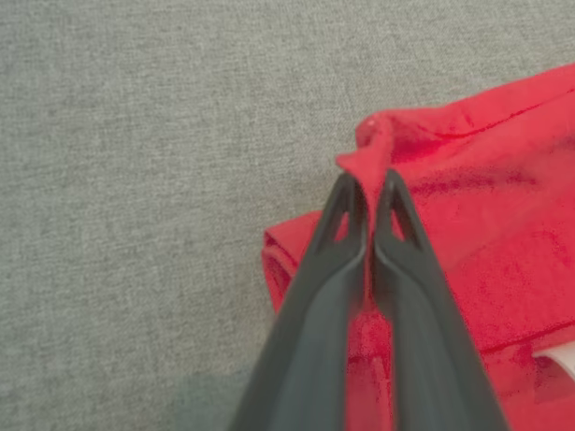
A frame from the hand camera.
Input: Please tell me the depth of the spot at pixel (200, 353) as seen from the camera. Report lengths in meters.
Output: 0.144 meters
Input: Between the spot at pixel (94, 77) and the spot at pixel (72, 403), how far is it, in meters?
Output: 0.102 meters
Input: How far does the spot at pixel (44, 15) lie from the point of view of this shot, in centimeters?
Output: 16.8 centimeters
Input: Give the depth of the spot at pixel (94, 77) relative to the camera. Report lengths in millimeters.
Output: 163 millimeters
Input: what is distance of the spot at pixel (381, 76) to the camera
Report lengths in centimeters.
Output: 17.1 centimeters
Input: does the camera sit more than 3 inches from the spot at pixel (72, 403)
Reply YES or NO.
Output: YES
